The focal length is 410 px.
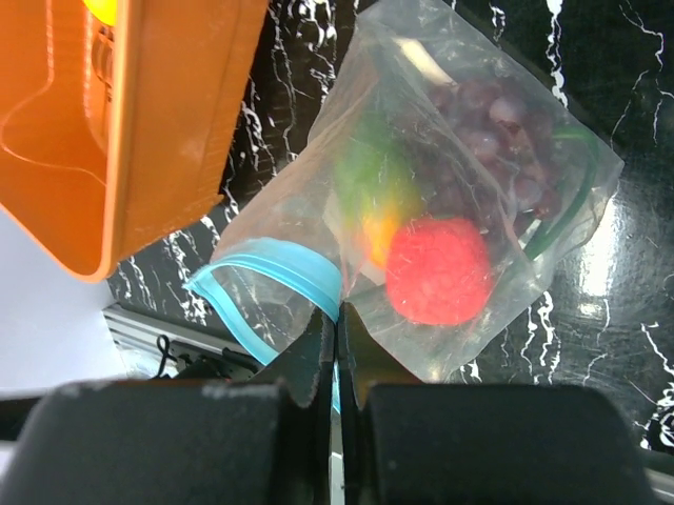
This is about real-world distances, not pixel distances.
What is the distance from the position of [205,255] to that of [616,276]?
471 mm

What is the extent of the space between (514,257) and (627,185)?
9.1 cm

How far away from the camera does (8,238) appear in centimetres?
64.9

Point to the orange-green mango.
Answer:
[374,194]

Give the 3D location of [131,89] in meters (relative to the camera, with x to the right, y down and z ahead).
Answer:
(-0.140, -0.112, 0.272)

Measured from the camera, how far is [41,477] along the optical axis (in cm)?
2.9

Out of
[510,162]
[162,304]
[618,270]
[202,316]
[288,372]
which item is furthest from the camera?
[162,304]

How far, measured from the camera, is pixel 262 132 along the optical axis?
1.420 ft

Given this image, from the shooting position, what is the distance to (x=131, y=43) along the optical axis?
25.2cm

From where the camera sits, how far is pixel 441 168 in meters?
0.262

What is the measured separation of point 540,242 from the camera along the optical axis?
0.994 ft

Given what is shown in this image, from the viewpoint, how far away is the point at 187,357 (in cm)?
67.8

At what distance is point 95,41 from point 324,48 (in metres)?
0.306

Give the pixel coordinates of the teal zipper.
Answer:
(276,256)

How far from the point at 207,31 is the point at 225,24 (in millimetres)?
20

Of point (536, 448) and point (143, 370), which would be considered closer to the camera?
point (536, 448)

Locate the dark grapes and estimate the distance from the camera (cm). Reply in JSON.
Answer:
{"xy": [495, 126], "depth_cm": 26.6}

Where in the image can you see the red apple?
(437, 269)

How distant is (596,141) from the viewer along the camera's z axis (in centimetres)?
28.4

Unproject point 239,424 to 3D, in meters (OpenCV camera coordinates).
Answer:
(-0.008, 0.013, 0.032)
